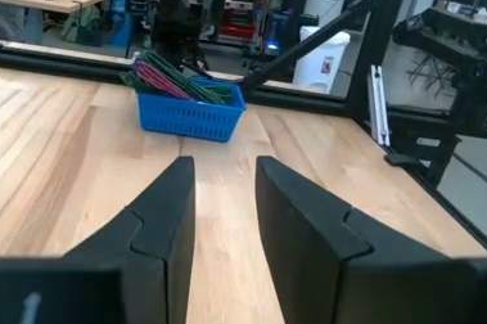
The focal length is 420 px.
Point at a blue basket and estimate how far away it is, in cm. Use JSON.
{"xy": [188, 118], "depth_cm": 57.7}
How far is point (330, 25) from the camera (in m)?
0.741
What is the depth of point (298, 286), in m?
0.075
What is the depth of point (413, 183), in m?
0.573
